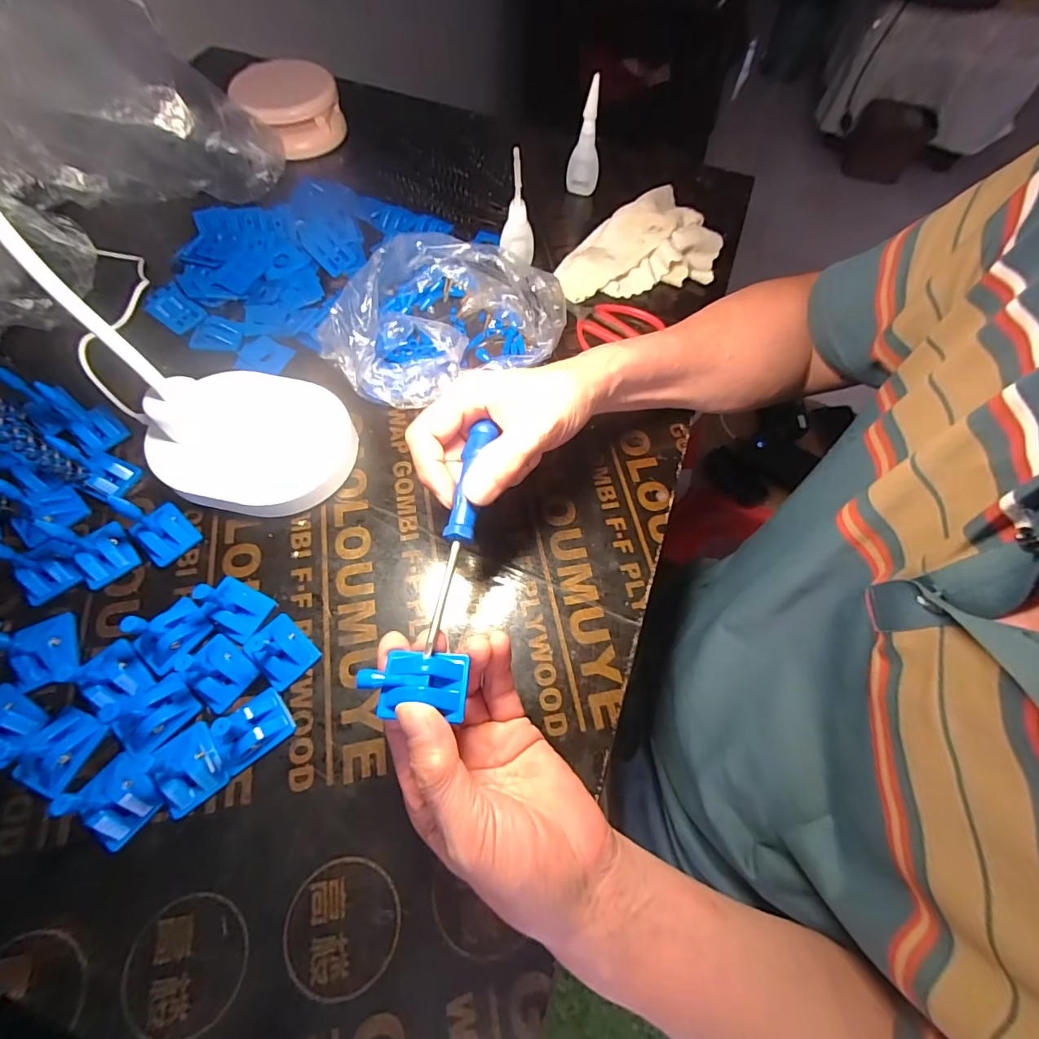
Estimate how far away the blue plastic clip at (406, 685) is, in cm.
24.0
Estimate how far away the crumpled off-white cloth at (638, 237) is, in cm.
48.6
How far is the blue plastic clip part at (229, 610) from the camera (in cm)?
33.0
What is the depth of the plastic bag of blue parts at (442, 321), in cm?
42.6
